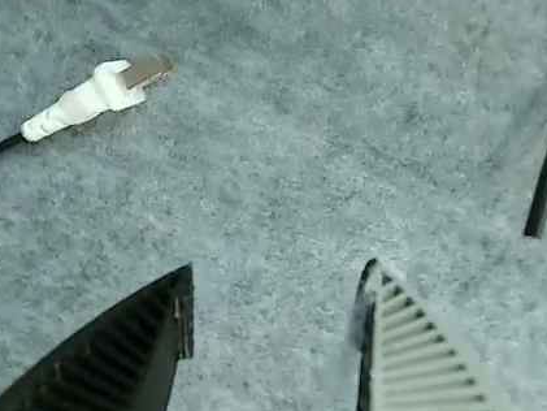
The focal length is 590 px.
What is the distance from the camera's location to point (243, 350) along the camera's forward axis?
0.662 feet

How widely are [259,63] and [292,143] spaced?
0.090 ft

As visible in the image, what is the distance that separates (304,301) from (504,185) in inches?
2.87

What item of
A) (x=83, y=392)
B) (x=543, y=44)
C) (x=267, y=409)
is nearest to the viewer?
(x=83, y=392)

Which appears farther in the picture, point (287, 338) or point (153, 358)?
point (287, 338)

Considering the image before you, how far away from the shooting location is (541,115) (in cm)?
18.8

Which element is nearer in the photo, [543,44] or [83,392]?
[83,392]

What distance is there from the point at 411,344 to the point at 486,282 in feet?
0.337

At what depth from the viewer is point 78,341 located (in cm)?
10.0

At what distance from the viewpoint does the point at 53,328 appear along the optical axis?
200mm

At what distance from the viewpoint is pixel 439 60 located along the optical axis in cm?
18.5

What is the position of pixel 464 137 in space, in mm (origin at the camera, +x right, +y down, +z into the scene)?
(59, -21, 189)

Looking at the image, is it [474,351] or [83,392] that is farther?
[474,351]

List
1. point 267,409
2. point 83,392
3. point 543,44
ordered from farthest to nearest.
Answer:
point 267,409 > point 543,44 > point 83,392

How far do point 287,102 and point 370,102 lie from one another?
0.085ft

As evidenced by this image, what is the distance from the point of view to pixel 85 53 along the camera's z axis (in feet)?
0.601

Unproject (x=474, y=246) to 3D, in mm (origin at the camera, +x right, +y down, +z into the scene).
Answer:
(64, 13, 196)

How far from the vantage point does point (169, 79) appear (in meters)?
0.185

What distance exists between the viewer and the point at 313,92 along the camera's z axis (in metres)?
0.186

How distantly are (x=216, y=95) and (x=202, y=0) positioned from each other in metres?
0.029

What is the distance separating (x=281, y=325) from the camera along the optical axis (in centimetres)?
20.0

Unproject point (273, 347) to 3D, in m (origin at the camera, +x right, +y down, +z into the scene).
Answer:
(0.000, 0.049, 0.202)
